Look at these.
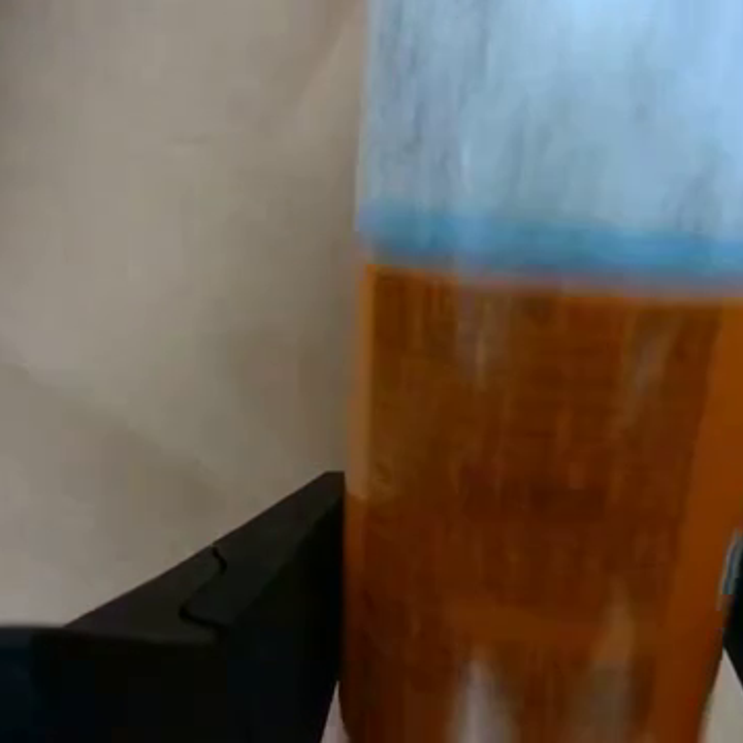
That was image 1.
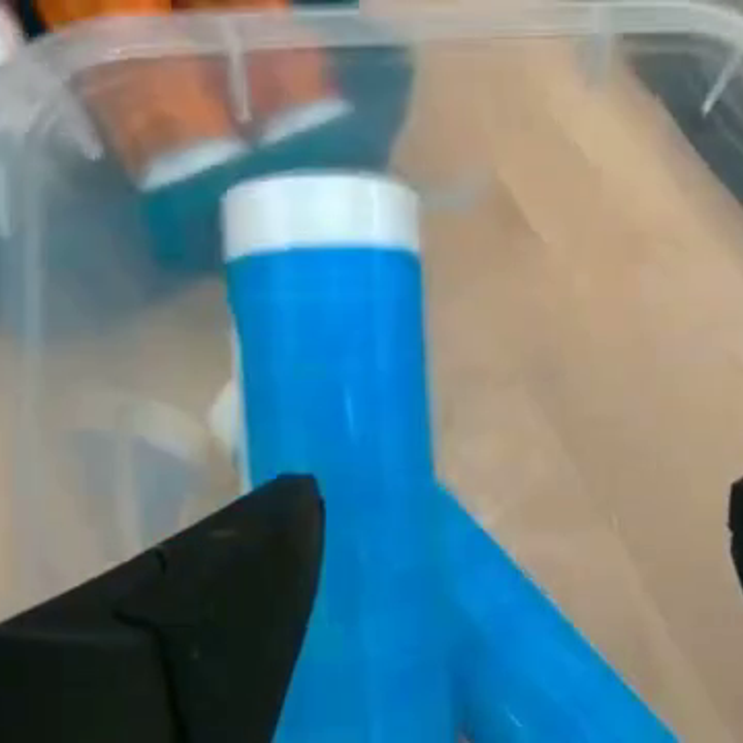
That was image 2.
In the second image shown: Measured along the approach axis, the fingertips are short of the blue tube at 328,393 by 3.4 cm.
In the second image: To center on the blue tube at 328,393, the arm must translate left.
